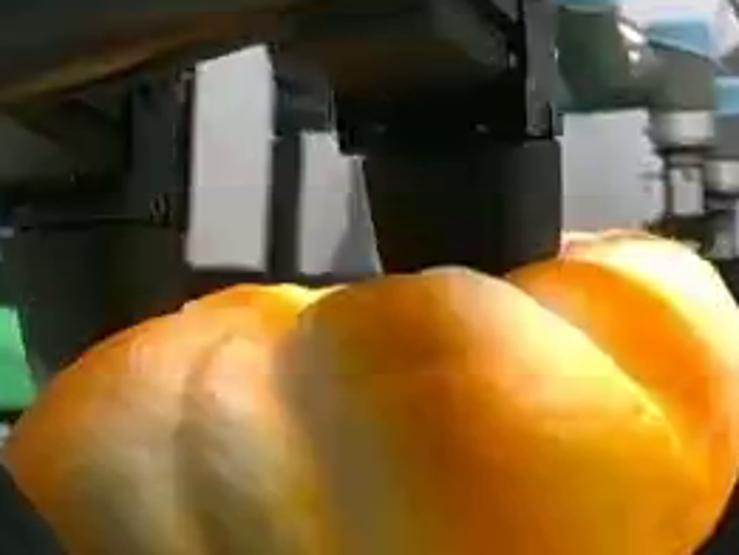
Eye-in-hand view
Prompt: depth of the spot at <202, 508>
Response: The spot at <202, 508> sits about 0.105 m away.

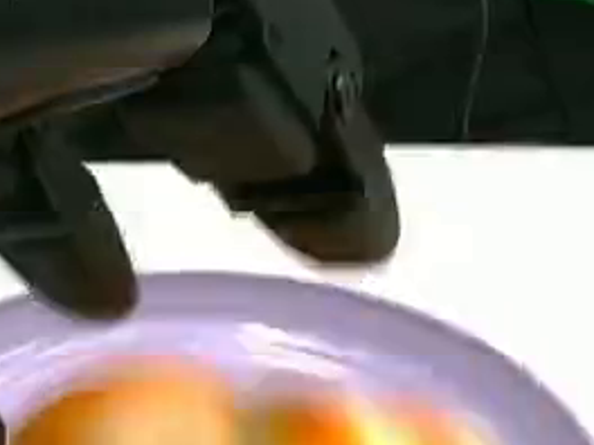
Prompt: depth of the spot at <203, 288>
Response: The spot at <203, 288> sits about 0.302 m away.

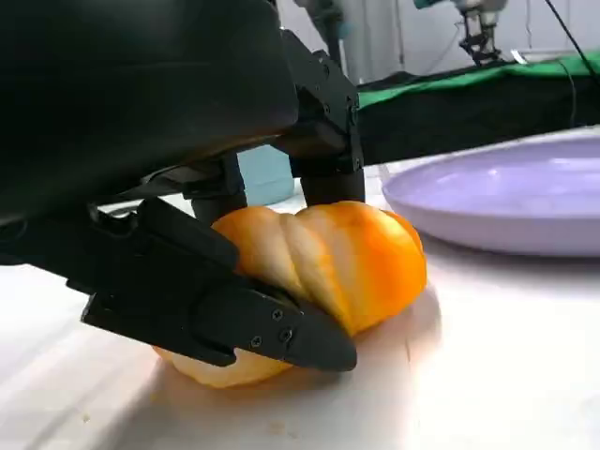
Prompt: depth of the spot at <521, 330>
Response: The spot at <521, 330> sits about 0.125 m away.

